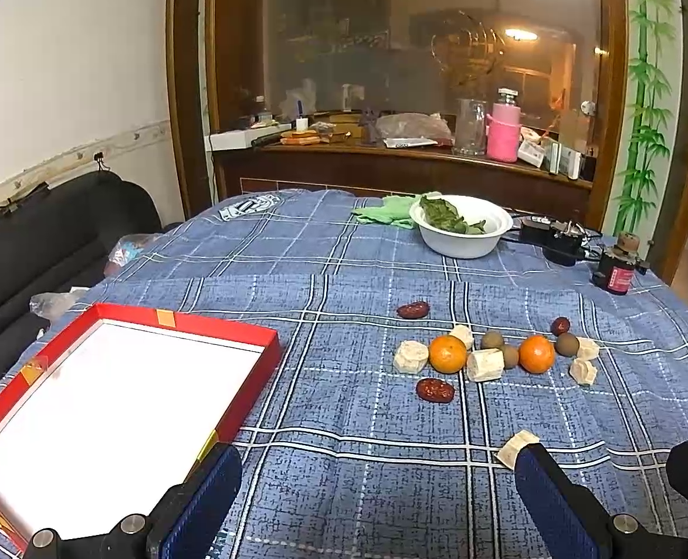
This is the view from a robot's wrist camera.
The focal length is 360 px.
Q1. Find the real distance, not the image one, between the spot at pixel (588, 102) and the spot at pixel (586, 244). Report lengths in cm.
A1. 52.7 cm

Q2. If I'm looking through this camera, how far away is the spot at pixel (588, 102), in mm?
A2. 716 mm

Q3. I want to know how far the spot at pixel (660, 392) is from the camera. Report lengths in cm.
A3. 24.1 cm

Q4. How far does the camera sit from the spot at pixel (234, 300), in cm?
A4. 40.5 cm

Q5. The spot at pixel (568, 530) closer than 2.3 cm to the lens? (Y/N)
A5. N

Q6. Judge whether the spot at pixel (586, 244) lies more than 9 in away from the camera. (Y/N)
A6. Y

